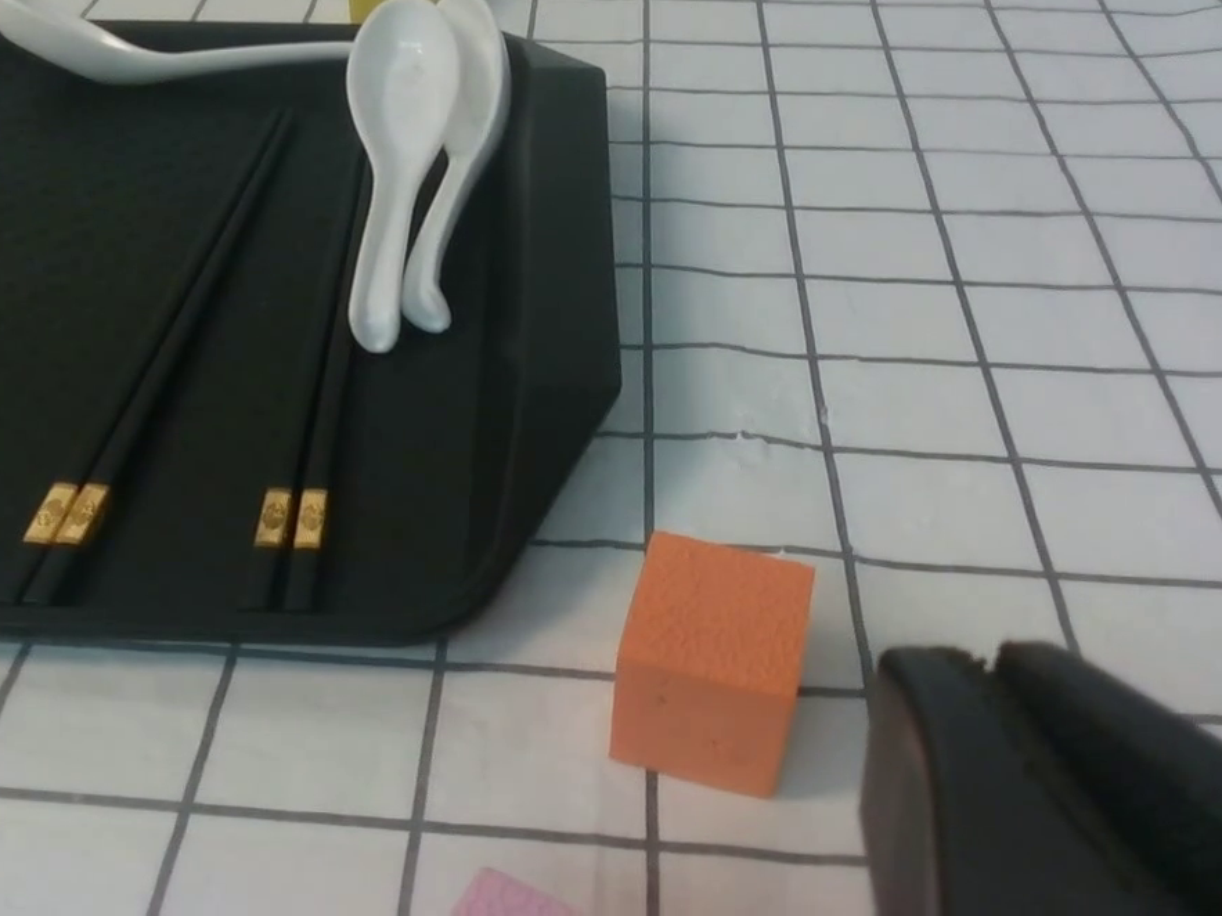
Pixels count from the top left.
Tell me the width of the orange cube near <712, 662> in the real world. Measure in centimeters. Roughly 3.3 centimeters.
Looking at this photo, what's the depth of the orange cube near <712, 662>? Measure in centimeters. 23.2 centimeters, roughly.
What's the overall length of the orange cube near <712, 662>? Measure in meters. My estimate is 0.046 meters.
